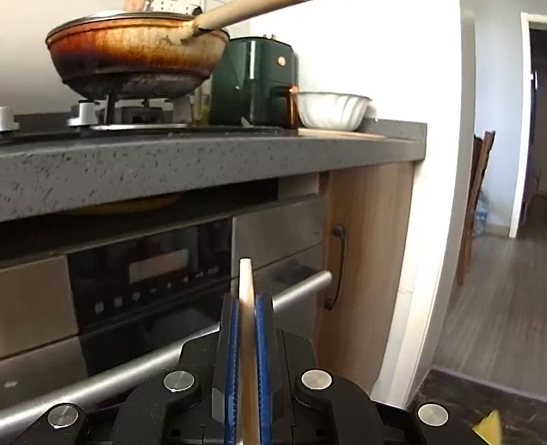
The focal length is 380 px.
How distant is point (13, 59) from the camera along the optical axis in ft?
1.946

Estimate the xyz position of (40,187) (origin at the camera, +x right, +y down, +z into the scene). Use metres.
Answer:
(-0.152, -0.022, 0.211)

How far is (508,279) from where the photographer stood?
2022mm

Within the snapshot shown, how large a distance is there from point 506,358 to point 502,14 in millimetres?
2899

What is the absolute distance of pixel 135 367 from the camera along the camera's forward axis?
0.288m

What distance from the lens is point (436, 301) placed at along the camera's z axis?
93.0 centimetres

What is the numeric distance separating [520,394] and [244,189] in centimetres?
123.6

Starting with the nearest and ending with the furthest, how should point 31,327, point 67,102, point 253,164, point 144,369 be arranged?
point 31,327 < point 144,369 < point 253,164 < point 67,102

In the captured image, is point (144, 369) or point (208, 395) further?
point (144, 369)

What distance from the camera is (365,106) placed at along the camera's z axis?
2.771ft

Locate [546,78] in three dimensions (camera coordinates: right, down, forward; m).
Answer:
(3.337, -1.697, 3.423)

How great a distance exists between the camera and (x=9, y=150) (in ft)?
0.672

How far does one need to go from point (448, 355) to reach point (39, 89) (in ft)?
5.151

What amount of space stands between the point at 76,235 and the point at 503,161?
11.202 feet

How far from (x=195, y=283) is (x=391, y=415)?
0.329m

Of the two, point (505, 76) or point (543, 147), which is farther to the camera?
point (543, 147)

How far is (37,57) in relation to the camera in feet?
2.091

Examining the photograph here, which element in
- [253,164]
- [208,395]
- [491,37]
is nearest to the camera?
[208,395]

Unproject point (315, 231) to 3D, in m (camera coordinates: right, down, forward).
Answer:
(0.061, 0.014, 0.550)

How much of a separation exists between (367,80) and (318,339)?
654mm

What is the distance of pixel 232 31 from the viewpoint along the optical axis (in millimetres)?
1050

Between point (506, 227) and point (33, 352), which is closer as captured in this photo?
point (33, 352)

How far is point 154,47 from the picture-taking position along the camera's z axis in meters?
0.464
